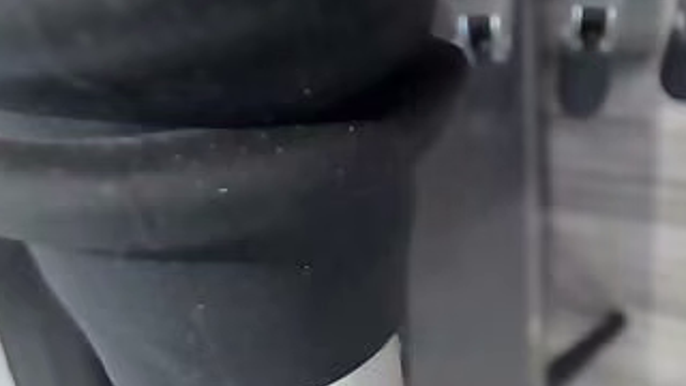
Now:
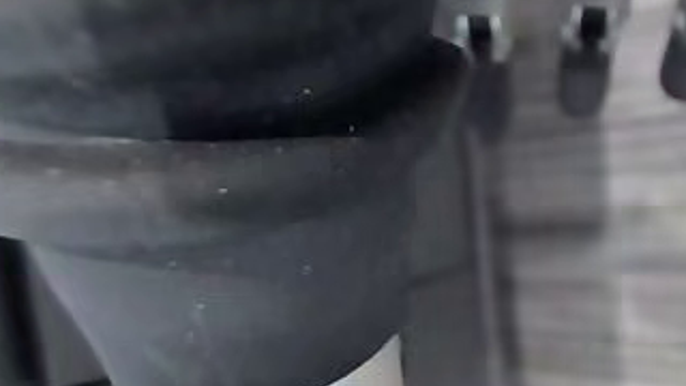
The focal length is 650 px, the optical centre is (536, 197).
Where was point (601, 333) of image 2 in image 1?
[639, 173]
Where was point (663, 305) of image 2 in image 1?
out of view
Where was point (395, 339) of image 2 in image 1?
on the gripper
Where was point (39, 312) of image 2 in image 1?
hidden
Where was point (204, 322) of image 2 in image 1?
on the gripper
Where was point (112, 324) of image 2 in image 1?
on the gripper
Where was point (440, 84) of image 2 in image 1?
on the gripper
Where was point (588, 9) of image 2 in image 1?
on the gripper
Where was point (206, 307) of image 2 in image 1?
on the gripper
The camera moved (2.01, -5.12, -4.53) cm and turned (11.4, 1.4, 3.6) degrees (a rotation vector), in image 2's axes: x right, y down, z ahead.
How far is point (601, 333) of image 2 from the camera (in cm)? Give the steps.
In image 1: (639, 173)
Lens distortion: small
With the camera's turn undone = (639, 173) rotated by (-11.4, -1.4, -3.6) degrees = (626, 297)
Disparity in y = 297 - 333 = -36 px
Pixels from centre = 297 - 197 = 100 px
Depth = (focal length · move down - pixels from centre · move ahead) / disparity = (650 · (-5.12) - 100 · (-4.53)) / (-36) = (-3328 - (-453)) / (-36) = -2875 / (-36) = 79.9 cm
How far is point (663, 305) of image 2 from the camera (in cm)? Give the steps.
In image 1: out of view, so can't triangulate
Estimated depth ≈ 74.4 cm
